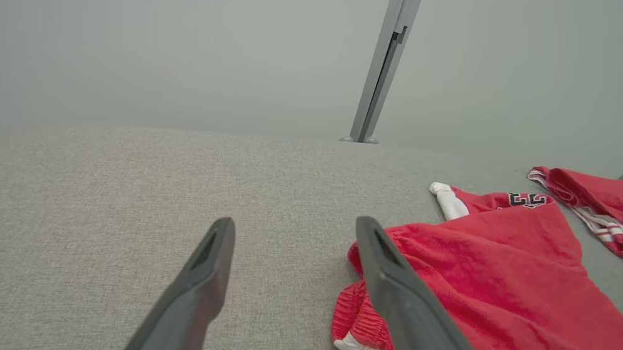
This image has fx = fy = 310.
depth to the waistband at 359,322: 19.0 cm
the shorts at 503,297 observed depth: 22.6 cm
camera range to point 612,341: 21.8 cm
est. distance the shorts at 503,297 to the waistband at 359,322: 12.0 cm
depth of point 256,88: 70.6 cm
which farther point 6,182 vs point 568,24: point 568,24
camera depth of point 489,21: 73.2 cm
